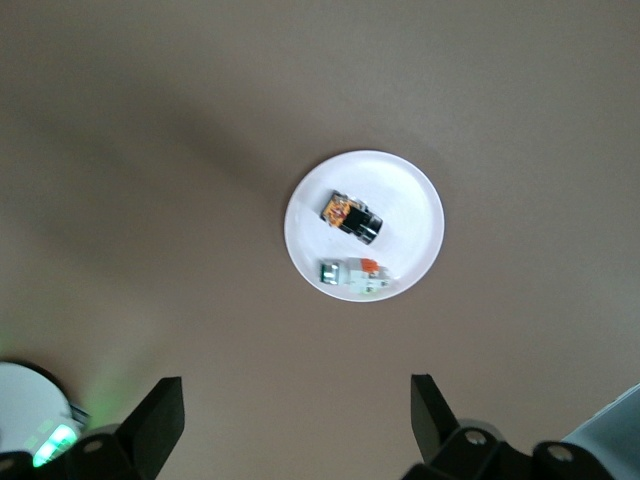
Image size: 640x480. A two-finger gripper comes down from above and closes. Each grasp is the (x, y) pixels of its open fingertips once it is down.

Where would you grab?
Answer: [[339, 234], [363, 192]]

